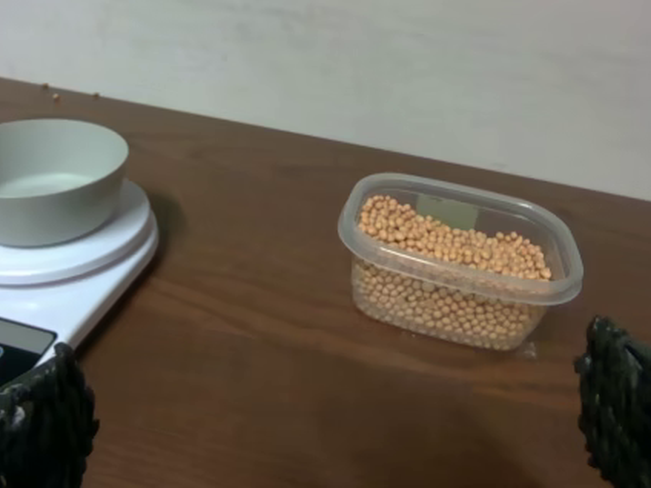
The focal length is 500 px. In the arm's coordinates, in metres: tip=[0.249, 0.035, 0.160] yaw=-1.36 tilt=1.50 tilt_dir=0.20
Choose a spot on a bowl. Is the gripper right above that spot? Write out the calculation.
Bowl: at (29, 174)
Where the gripper would land: below the picture
Error right in the picture ≈ -0.214 m
Error up in the picture ≈ 0.280 m
Picture right, in the arm's axes = (cos(yaw), sin(yaw)) = (cos(-1.36), sin(-1.36)) = (0.209, -0.978)
Picture up, in the arm's axes = (-sin(yaw), cos(yaw)) = (0.978, 0.209)
Move = error right * picture right + error up * picture up = -0.214 * (0.209, -0.978) + 0.280 * (0.978, 0.209) = (0.229, 0.268) m
New position = tip + move = (0.249, 0.035) + (0.229, 0.268) = (0.478, 0.303) m
Distance to move = sqrt(0.229^2 + 0.268^2) = 0.353 m
Lined up (within 0.02 m)? 0.353 >= 0.02, so no
